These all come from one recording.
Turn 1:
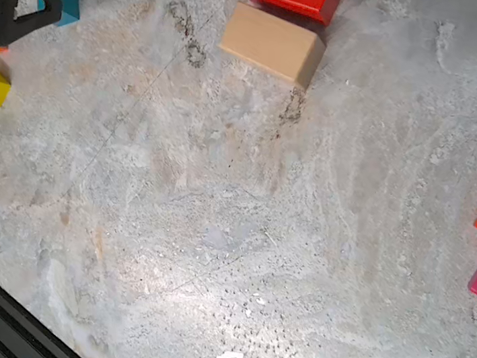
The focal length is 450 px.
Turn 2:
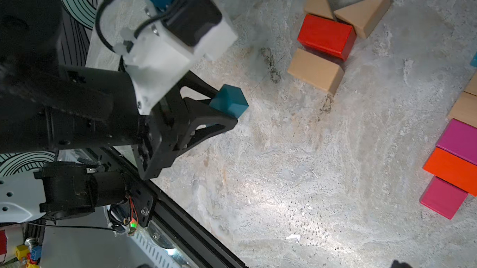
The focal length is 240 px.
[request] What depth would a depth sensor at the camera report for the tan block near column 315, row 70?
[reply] That's 28.1 cm.
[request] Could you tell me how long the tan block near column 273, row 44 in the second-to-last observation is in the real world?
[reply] around 6.3 cm
